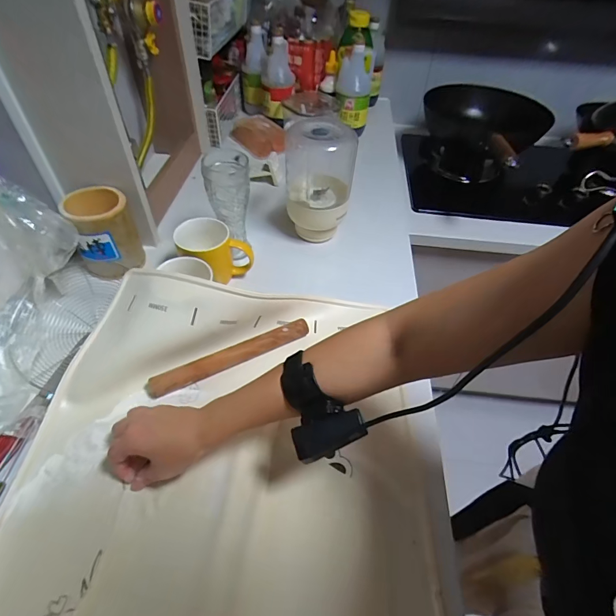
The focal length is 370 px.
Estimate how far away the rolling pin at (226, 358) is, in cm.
51.2
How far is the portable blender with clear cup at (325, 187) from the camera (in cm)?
65.6
